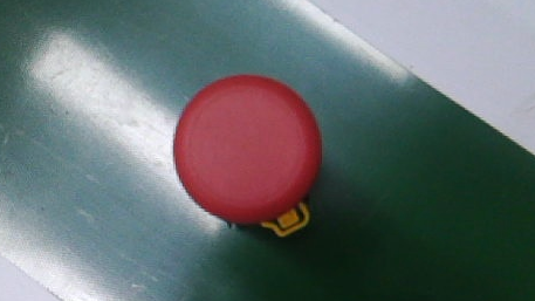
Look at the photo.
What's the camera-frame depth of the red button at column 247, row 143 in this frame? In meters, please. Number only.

0.084

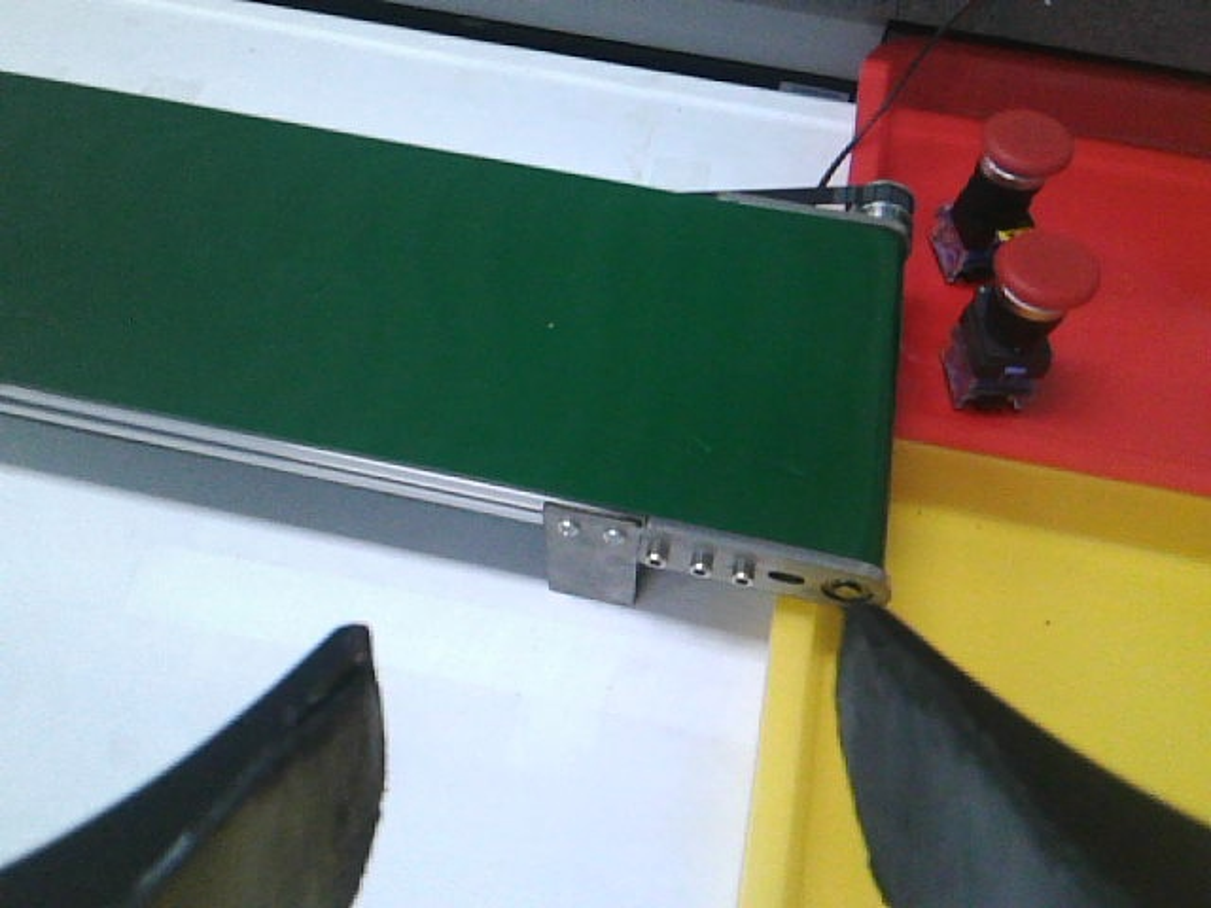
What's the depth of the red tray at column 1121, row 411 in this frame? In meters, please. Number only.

0.408

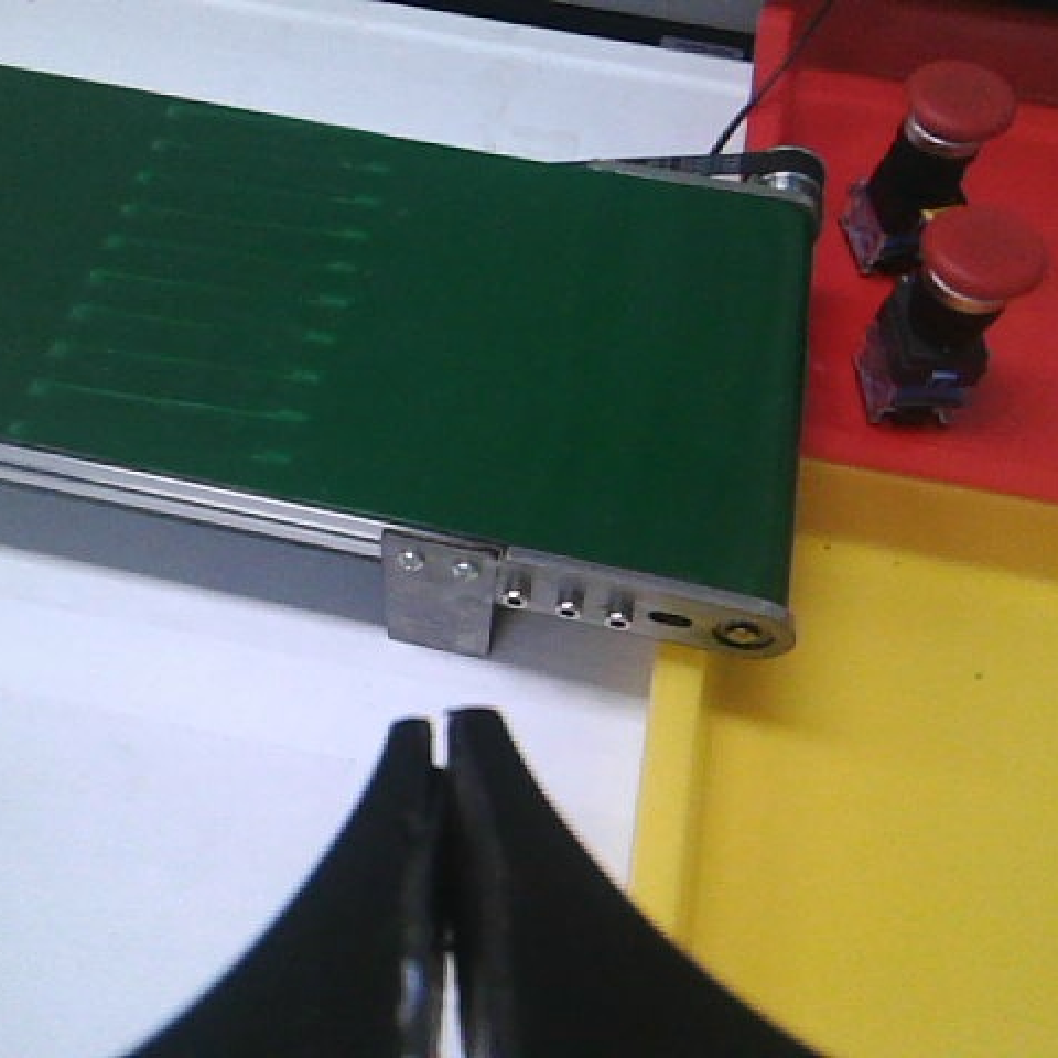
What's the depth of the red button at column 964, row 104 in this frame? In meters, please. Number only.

0.380

